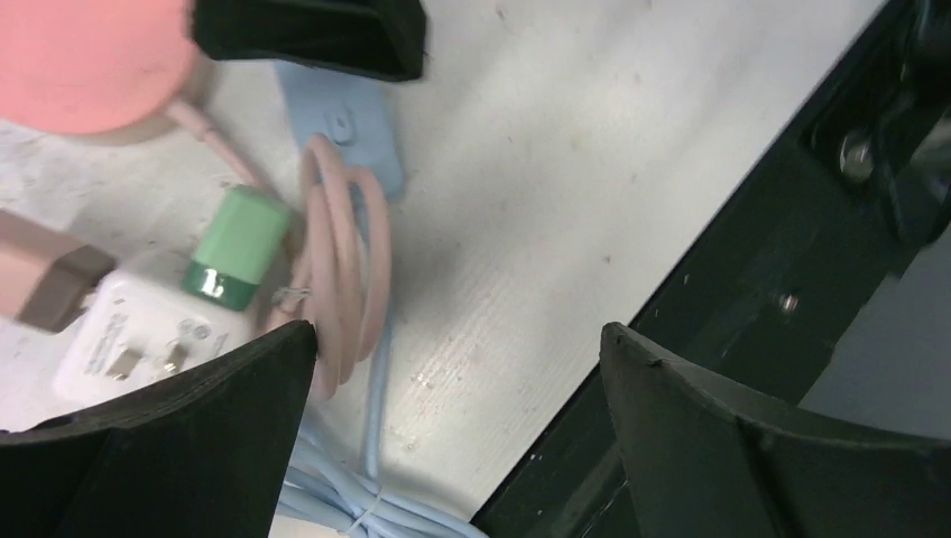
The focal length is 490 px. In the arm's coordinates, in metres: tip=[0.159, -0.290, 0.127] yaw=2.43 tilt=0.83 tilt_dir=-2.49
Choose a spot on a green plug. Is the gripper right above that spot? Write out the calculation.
Green plug: at (239, 246)
Where the gripper would land: (417, 289)
Gap right in the image ≈ -0.077 m
Gap up in the image ≈ 0.025 m
Image right, in the arm's axes = (cos(yaw), sin(yaw)) = (cos(2.43), sin(2.43)) = (-0.757, 0.653)
Image up, in the arm's axes = (-sin(yaw), cos(yaw)) = (-0.653, -0.757)
Move = gap right × image right + gap up × image up = -0.077 × (-0.757, 0.653) + 0.025 × (-0.653, -0.757) = (0.042, -0.069) m
New position = tip + move = (0.159, -0.290) + (0.042, -0.069) = (0.201, -0.359) m
Distance to move = √(0.042² + (-0.069)²) = 0.081 m
Lined up (within 0.02 m)? 0.081 ≥ 0.02, so no
